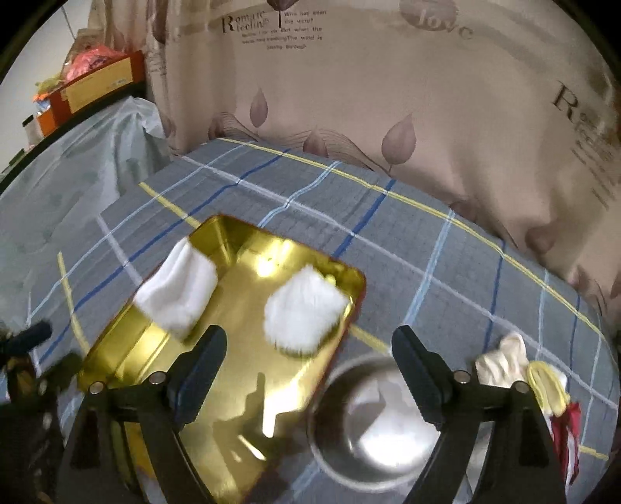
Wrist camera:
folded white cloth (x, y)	(177, 290)
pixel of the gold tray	(240, 362)
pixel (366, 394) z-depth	145 mm
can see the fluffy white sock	yes
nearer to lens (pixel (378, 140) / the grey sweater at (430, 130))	not in view
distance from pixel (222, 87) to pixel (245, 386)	560 mm
